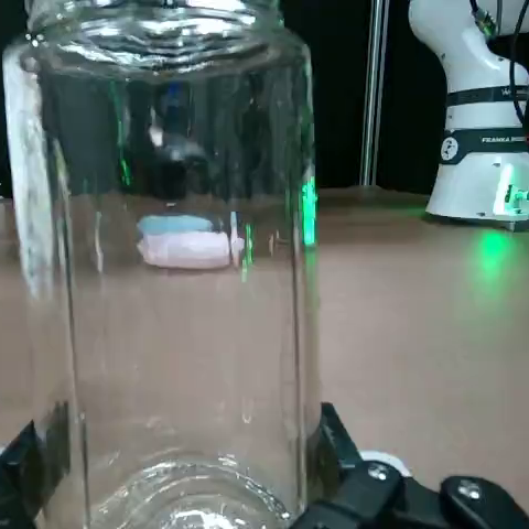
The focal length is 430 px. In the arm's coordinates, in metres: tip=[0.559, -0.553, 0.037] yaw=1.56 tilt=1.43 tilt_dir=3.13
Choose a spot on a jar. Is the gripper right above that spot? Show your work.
Jar: at (161, 127)
Where the gripper would land: (198, 497)
Offset right in the image ≈ 0.000 m
Offset up in the image ≈ -0.040 m (measured parallel to the ground, though from here the point appears above the landing spot)
Image right, in the arm's axes = (cos(yaw), sin(yaw)) = (cos(1.56), sin(1.56)) = (0.011, 1.000)
Image up, in the arm's axes = (-sin(yaw), cos(yaw)) = (-1.000, 0.011)
Move = offset right · image right + offset up · image up = 0.000 · (0.011, 1.000) + (-0.040) · (-1.000, 0.011) = (0.040, 0.000) m
Goal = tip + move = (0.559, -0.553) + (0.040, 0.000) = (0.599, -0.553) m
Distance to move = √(0.040² + 0.000²) = 0.040 m
Lined up (within 0.02 m)? 0.040 ≥ 0.02, so no
